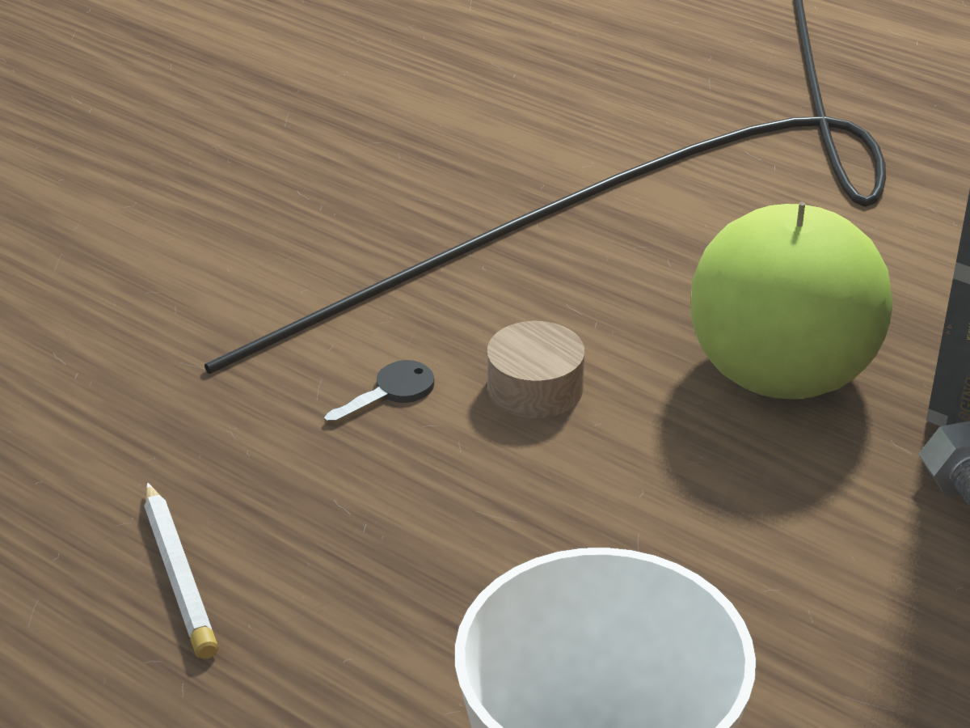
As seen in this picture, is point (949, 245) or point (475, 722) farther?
point (949, 245)

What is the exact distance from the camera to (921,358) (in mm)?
768

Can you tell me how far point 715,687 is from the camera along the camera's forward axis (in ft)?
1.81

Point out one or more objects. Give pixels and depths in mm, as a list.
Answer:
- pencil (180, 576): 657 mm
- cylinder (535, 369): 732 mm

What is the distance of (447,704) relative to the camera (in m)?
0.62

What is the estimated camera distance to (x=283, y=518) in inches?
27.25

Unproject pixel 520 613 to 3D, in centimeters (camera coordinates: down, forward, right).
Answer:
(7.9, 56.0, 1.1)

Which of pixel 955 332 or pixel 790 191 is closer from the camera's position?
pixel 955 332

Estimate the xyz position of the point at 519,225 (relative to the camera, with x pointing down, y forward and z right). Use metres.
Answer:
(-0.066, 0.847, 0.016)

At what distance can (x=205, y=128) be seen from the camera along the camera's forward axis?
0.93 m

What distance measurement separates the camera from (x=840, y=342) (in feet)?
2.30

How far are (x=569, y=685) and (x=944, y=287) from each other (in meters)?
0.32

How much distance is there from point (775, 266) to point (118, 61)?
0.44 meters

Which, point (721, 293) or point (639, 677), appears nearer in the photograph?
point (639, 677)

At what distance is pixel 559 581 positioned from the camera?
563 mm

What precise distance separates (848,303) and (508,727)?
23.3 centimetres

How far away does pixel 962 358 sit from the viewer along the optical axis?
2.318 ft

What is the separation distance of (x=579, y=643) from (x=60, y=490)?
24.2 centimetres
